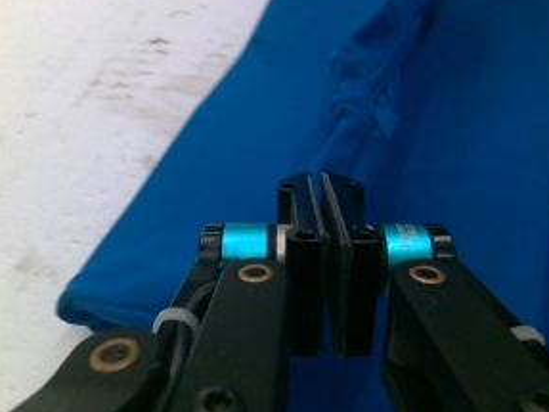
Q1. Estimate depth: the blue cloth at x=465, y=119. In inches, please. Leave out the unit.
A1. 7.4

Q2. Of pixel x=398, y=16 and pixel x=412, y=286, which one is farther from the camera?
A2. pixel x=398, y=16

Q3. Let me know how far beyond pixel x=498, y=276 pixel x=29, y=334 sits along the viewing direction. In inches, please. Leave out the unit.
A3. 1.5

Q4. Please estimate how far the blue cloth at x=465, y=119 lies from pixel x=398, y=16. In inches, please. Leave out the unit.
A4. 2.3

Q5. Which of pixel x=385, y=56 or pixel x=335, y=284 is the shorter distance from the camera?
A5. pixel x=335, y=284

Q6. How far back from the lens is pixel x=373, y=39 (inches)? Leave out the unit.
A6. 7.4

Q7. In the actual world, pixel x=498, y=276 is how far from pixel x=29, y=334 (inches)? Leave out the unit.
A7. 7.3

